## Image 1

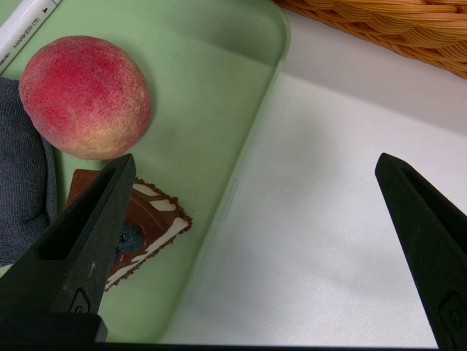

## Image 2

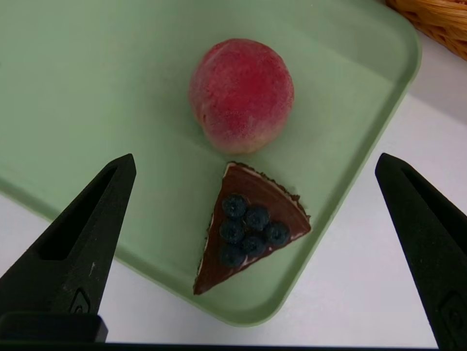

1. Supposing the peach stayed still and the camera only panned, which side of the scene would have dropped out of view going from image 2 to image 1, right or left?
left
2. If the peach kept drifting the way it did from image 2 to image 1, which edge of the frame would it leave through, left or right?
left
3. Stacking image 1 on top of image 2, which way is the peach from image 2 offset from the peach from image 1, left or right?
right
